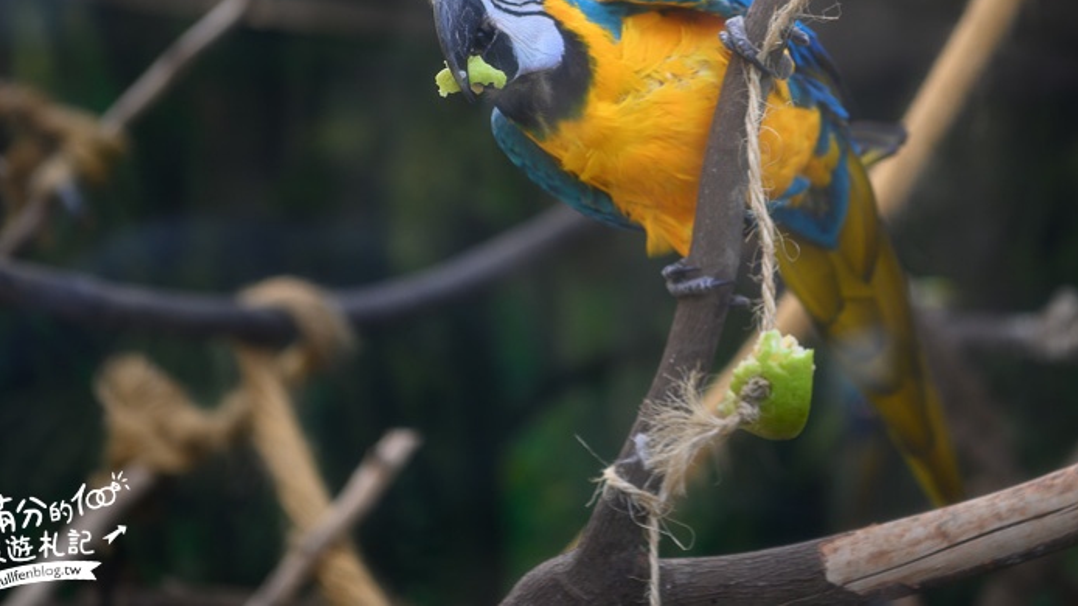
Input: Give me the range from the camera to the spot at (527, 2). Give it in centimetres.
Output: Around 131.2cm
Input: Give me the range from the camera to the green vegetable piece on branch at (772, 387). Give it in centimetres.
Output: Around 119.9cm
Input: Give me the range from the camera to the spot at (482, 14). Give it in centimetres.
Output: Around 127.6cm
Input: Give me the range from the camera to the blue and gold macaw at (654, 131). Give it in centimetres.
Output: Around 137.3cm
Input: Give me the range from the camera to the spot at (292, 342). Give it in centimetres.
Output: Around 264.2cm
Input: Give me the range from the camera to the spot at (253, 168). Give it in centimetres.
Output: Around 337.6cm
